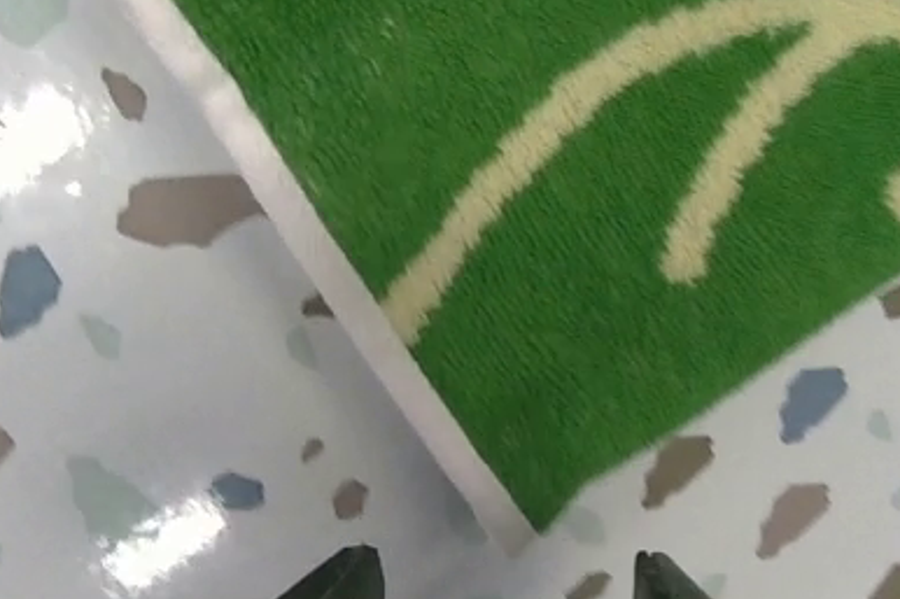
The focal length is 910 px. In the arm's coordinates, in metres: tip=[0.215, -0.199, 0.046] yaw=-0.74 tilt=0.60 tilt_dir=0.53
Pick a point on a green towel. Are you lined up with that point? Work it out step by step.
Green towel: at (614, 115)
Where the gripper would land if lowered straight down: (490, 533)
Offset right in the image ≈ 0.022 m
Offset up in the image ≈ 0.071 m
Image right, in the arm's axes = (cos(yaw), sin(yaw)) = (cos(-0.74), sin(-0.74)) = (0.738, -0.674)
Image up, in the arm's axes = (-sin(yaw), cos(yaw)) = (0.674, 0.738)
Move = offset right · image right + offset up · image up = 0.022 · (0.738, -0.674) + 0.071 · (0.674, 0.738) = (0.064, 0.038) m
New position = tip + move = (0.215, -0.199) + (0.064, 0.038) = (0.279, -0.161) m
Length of the move = √(0.064² + 0.038²) = 0.074 m
Lined up (within 0.02 m)? 0.074 ≥ 0.02, so no
